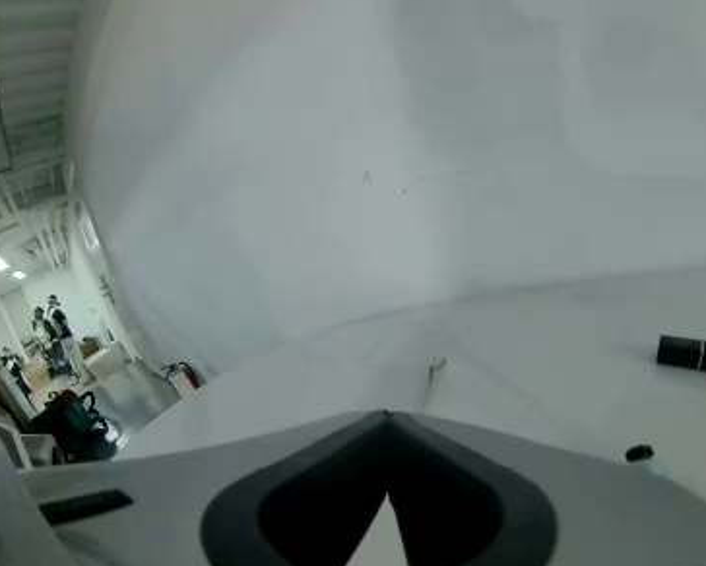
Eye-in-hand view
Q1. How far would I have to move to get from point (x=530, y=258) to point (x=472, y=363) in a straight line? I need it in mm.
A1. 172 millimeters

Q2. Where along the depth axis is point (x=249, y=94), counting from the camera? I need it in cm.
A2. 49.7 centimeters

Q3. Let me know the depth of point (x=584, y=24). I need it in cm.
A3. 18.8 centimeters

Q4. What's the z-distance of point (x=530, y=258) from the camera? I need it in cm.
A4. 34.1 centimeters

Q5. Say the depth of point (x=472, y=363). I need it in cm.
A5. 27.8 centimeters

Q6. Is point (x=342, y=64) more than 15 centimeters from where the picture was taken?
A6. Yes

